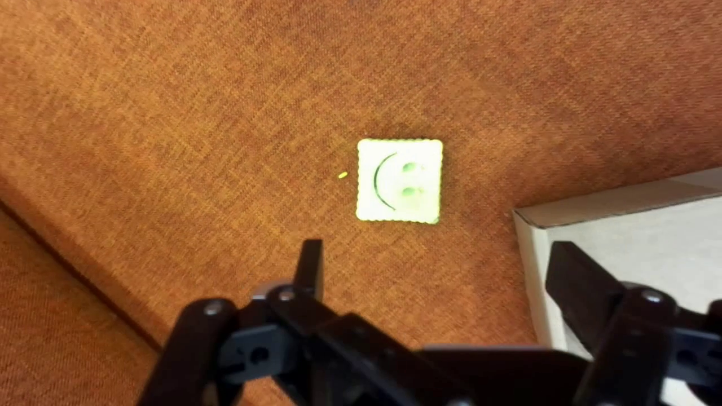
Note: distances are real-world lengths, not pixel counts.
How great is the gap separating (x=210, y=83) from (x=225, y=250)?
0.420 ft

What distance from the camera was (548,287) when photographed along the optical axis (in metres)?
0.160

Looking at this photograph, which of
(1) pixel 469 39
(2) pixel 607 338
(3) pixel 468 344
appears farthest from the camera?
(3) pixel 468 344

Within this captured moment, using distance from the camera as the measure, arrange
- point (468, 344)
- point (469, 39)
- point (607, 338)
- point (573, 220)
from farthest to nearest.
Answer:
point (468, 344), point (469, 39), point (573, 220), point (607, 338)

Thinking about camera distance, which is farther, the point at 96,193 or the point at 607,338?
the point at 96,193

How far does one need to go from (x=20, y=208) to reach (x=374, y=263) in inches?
11.93

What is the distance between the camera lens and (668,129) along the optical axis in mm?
267

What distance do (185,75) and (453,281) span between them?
0.252m

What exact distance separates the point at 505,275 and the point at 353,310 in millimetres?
117

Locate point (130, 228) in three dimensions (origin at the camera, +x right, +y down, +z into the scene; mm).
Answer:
(-188, 19, 337)

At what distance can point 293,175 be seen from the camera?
311mm

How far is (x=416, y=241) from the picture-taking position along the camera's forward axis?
30.8cm

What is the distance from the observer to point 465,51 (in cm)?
27.9

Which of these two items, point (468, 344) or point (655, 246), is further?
point (468, 344)

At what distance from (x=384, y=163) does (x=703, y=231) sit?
19.8 centimetres

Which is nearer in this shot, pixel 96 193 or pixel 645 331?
pixel 645 331

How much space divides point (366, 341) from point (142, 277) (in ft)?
1.037

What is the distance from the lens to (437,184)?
24.7cm

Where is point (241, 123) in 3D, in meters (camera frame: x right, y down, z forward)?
(-0.090, -0.061, 0.309)

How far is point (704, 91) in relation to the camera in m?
0.259

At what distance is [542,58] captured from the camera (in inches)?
10.74

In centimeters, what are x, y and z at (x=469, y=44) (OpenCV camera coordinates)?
(7.2, -10.8, 27.8)

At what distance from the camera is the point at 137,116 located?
31.8 centimetres
